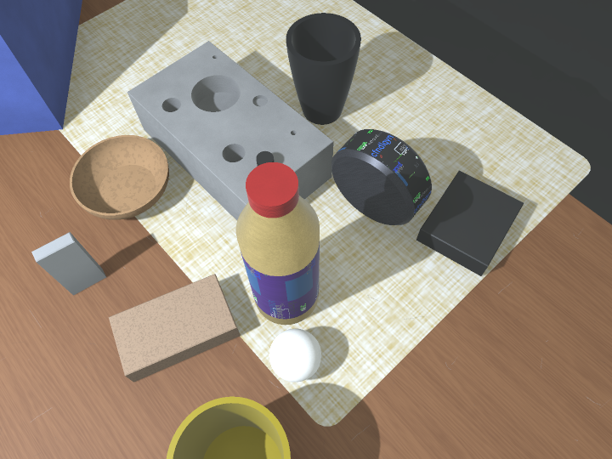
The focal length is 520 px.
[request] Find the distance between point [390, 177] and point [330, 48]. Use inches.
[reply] About 6.7 inches.
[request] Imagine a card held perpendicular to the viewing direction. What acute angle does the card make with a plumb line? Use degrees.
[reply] About 61 deg.
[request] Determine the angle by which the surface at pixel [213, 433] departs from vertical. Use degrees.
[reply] About 6 deg.
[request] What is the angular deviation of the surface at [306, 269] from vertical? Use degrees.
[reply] About 0 deg.
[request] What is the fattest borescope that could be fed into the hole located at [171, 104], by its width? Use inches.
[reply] About 0.7 inches.
